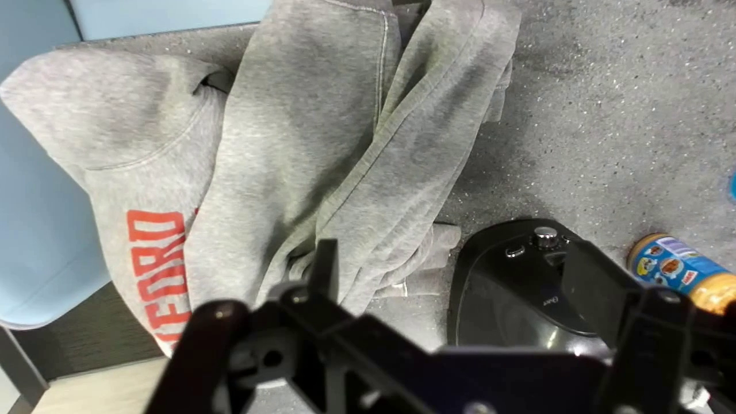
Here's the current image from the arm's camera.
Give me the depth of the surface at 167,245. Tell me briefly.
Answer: From the lens, the surface at 167,245 is about 42.4 centimetres away.
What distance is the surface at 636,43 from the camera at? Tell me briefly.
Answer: The surface at 636,43 has a depth from the camera of 45.5 centimetres.
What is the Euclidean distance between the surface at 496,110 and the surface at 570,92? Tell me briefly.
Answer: distance from the surface at 496,110 to the surface at 570,92 is roughly 9.5 centimetres
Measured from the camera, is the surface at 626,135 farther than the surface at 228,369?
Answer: yes
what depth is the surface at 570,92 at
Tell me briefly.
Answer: Relative to the camera, the surface at 570,92 sits at a depth of 46.5 centimetres.
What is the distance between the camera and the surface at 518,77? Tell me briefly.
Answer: Relative to the camera, the surface at 518,77 sits at a depth of 44.7 centimetres.
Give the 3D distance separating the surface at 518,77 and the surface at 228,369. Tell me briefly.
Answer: The surface at 518,77 and the surface at 228,369 sit about 43.8 centimetres from each other.
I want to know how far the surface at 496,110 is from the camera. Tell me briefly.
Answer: The camera sees the surface at 496,110 at a depth of 43.9 centimetres.
